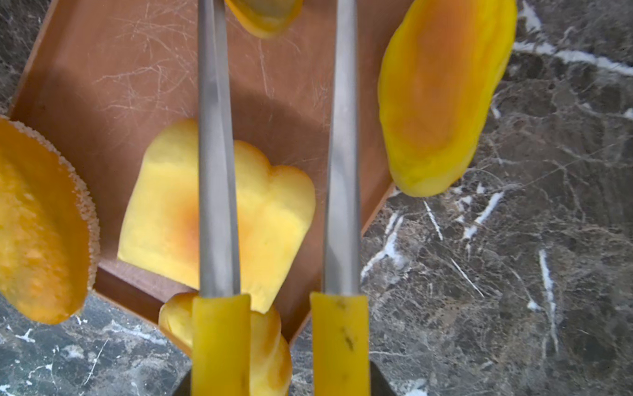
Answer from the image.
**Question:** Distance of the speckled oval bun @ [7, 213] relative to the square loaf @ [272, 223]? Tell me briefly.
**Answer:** It's about 13.2 cm.

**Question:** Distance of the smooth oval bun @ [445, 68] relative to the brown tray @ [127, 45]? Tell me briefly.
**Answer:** It's about 18.1 cm.

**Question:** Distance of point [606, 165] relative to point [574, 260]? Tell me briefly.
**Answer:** It's about 6.7 cm.

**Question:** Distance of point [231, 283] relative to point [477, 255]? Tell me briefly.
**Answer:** It's about 21.7 cm.

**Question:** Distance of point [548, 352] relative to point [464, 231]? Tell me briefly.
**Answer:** It's about 12.4 cm.

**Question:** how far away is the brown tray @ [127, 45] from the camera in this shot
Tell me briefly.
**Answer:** About 17.8 cm.

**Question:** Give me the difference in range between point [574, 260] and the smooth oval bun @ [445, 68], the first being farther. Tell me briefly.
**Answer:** That's about 8.7 cm.

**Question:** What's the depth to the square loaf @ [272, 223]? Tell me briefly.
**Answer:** 16.1 cm or so.

